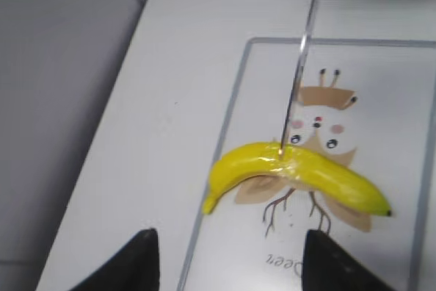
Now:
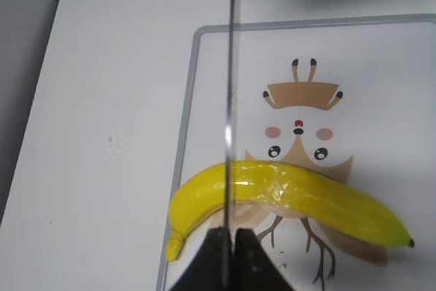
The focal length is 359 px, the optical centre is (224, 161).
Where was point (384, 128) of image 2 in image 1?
[384, 129]
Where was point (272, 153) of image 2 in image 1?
[294, 140]
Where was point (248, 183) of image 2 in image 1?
[271, 159]
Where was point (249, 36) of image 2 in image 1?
[292, 48]
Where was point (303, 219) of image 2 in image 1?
[310, 192]
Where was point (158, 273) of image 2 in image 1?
[195, 221]
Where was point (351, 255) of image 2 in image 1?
[344, 222]
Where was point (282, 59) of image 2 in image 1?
[313, 68]
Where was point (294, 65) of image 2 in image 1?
[321, 73]
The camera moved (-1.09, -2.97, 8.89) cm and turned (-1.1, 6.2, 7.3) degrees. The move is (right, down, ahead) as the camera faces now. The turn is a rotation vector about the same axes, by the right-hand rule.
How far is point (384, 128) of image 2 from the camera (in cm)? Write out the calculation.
Match in image 1: (384, 129)
Lens distortion: small
With the camera's turn undone = (384, 129) rotated by (1.1, -6.2, -7.3) degrees = (334, 107)
Shift in x = 334 − 384 = -50 px
Pixels from centre = 334 − 224 = 110 px
Depth = (focal length × move right − pixels from centre × move ahead) ÷ shift = (359 × (-1.09) − 110 × 8.89) ÷ (-50) = (-391.31 − 977.9) ÷ (-50) = -1369.21 ÷ (-50) = 27.4 cm
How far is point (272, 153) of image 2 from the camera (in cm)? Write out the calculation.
Match in image 1: (294, 140)
Lens distortion: small
With the camera's turn undone = (294, 140) rotated by (1.1, -6.2, -7.3) degrees = (251, 127)
Shift in y = 127 − 153 = -26 px
Pixels from centre = 127 − 161 = -34 px
Depth = (focal length × move down − pixels from centre × move ahead) ÷ shift = (359 × (-2.97) − (-34) × 8.89) ÷ (-26) = (-1066.23 − (-302.26)) ÷ (-26) = -763.97 ÷ (-26) = 29.4 cm
